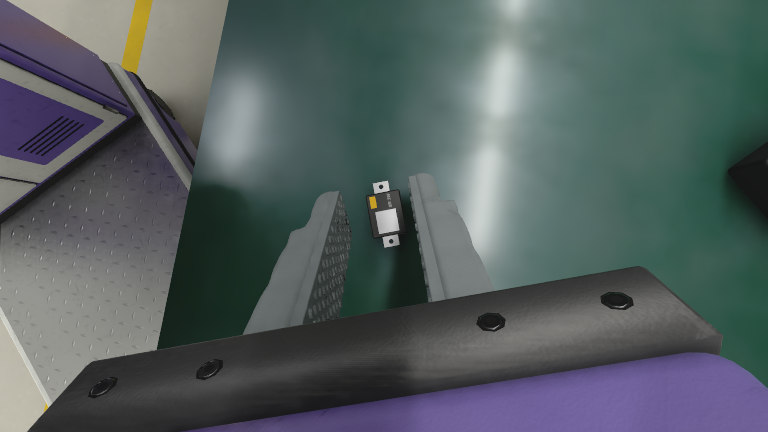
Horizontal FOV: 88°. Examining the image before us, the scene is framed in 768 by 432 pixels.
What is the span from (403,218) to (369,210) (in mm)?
18

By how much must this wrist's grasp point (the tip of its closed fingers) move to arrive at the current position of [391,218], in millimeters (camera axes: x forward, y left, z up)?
(19, -6, -6)

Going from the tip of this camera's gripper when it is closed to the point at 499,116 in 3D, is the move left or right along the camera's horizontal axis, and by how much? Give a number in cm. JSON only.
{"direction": "right", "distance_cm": 6.3}

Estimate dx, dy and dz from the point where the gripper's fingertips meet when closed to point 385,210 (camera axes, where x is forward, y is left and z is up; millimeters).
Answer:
(19, -3, -2)

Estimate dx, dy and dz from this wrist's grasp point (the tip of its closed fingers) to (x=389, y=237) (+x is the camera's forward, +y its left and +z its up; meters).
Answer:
(0.019, -0.005, -0.015)

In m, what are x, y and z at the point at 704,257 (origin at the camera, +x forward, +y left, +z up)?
(0.192, -0.155, -0.020)

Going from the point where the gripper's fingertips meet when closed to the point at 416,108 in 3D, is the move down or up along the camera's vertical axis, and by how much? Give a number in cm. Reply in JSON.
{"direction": "up", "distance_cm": 5.3}

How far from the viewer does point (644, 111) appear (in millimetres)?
201

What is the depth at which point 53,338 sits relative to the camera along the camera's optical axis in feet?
2.730

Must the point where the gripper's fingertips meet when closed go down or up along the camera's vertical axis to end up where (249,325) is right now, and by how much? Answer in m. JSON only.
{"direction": "down", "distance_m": 0.032}

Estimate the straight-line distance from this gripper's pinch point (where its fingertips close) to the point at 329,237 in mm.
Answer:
49

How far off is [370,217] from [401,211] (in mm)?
16

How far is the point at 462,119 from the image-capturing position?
21.0 centimetres

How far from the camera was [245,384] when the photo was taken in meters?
0.066

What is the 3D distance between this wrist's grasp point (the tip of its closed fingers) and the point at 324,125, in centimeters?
6.3

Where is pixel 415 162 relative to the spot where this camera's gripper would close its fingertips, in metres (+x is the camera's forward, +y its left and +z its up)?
(0.025, -0.019, 0.024)

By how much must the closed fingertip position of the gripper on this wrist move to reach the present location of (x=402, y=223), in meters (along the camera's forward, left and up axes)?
(0.018, -0.012, -0.008)

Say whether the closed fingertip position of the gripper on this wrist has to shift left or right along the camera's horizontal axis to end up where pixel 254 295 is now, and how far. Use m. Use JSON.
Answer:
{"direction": "left", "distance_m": 0.067}

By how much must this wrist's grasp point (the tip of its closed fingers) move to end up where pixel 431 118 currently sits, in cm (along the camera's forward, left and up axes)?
(2.6, -2.8, 4.8)

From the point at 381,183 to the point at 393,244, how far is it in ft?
0.107
